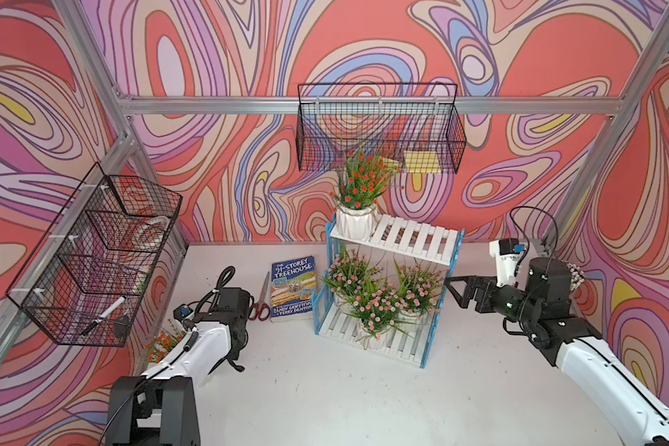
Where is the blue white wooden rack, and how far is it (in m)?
(383, 294), 0.882 m
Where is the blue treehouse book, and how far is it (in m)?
(294, 294), 1.067 m
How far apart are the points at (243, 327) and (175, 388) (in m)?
0.262
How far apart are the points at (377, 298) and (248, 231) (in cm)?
56.0
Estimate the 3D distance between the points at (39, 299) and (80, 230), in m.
0.165
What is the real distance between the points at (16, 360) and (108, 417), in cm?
33.7
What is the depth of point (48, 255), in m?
0.687
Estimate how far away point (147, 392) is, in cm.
48.3
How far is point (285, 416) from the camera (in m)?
1.369
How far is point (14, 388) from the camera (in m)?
0.641
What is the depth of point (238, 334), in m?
0.687
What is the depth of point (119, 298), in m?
0.763
